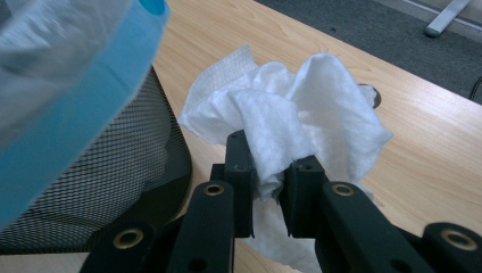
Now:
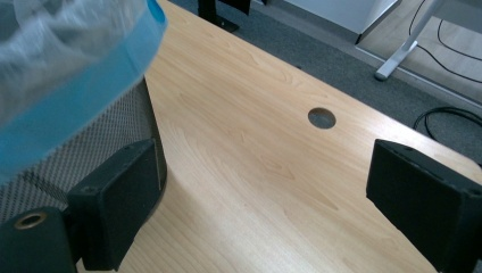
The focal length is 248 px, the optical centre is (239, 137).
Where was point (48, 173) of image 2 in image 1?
[52, 205]
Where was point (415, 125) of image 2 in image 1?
[474, 88]
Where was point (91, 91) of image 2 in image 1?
[71, 125]
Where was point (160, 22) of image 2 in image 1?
[158, 13]
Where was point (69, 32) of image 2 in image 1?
[21, 58]
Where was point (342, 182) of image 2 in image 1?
[389, 174]
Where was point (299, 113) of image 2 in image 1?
hidden
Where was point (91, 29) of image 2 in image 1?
[54, 46]
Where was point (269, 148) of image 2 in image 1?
hidden
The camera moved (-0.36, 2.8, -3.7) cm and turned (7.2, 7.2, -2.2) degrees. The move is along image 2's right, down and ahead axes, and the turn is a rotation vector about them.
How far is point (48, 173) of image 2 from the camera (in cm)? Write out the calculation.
Match in image 1: (52, 205)
Lens distortion: small
Corrected for the turn = (52, 205) rotated by (-7.2, -7.2, 2.2) degrees = (-17, 241)
Parallax in y = 241 − 173 = 68 px
Pixels from centre = 241 − 137 = 104 px
Depth = (focal length × move down − pixels from centre × move ahead) ÷ parallax = (248 × 2.8 − 104 × (-3.7)) ÷ 68 = (694.4 − (-384.8)) ÷ 68 = 1079.2 ÷ 68 = 15.9 cm
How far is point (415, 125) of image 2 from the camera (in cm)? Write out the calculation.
Match in image 1: (474, 88)
Lens distortion: small
Corrected for the turn = (474, 88) rotated by (-7.2, -7.2, 2.2) degrees = (419, 130)
Parallax in y = 130 − 125 = 5 px, too small to triangulate
Depth by eye ≈ 126.7 cm
